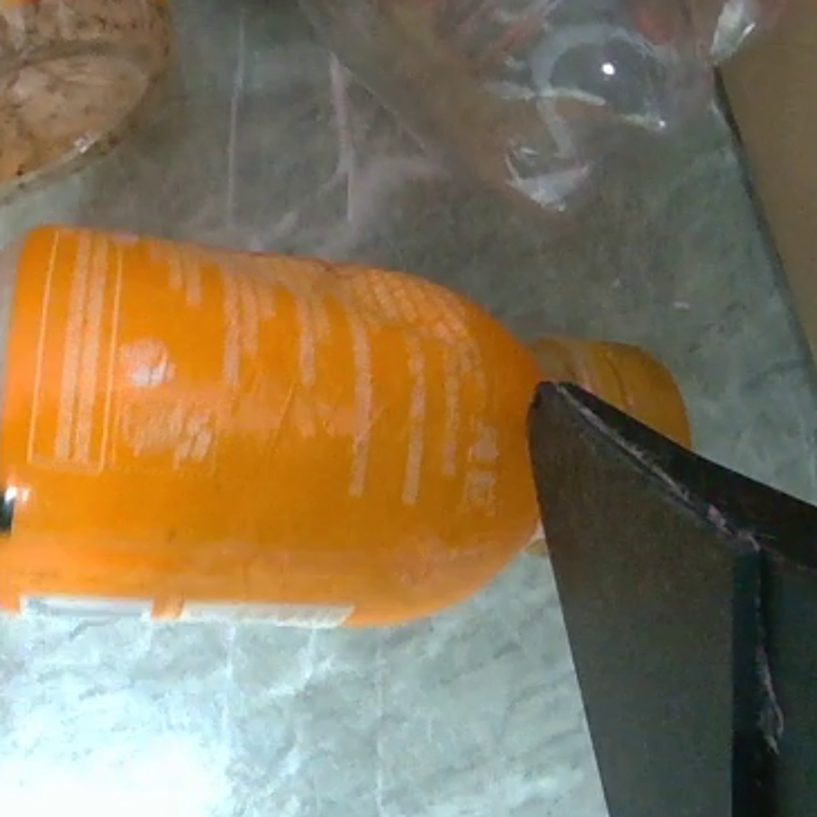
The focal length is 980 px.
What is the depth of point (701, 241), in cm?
20.5
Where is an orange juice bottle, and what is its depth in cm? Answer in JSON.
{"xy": [245, 454], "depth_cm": 13.4}
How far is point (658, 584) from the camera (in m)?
0.097
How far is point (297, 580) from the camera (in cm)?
14.1
